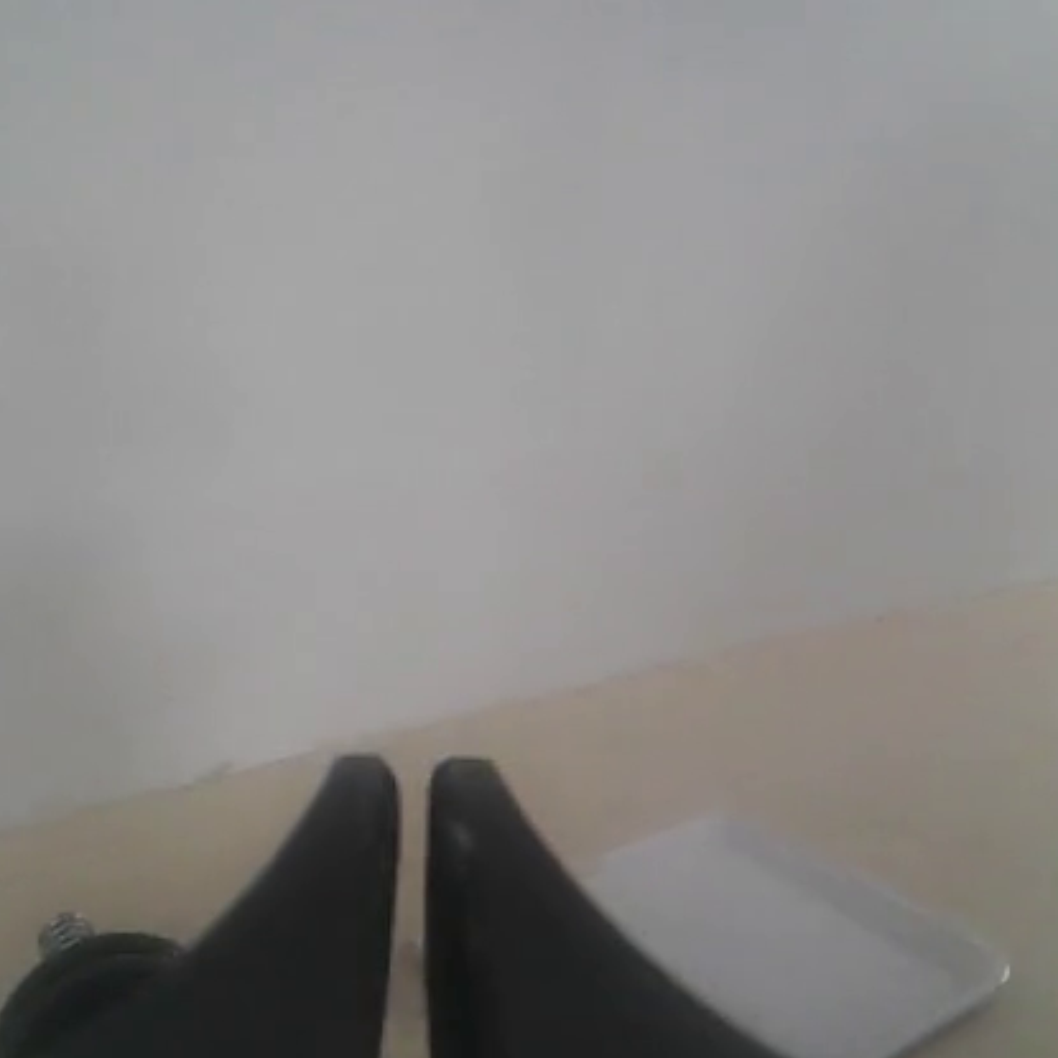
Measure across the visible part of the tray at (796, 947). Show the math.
Real span ≈ 19.2 cm
Edge pixels: (608, 854), (943, 1027)
Span in the image = √((943 - 608)² + (1027 - 854)²) = 377 px
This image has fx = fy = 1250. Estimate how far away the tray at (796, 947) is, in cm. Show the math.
Distance = focal length × real span / span in the image = 1250 × 19.2 / 377 = 63.7 cm
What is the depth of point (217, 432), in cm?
72.2
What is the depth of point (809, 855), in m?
0.712
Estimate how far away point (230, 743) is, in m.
0.798
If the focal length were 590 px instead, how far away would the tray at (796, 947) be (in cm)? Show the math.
Distance = focal length × real span / span in the image = 590 × 19.2 / 377 = 30.0 cm
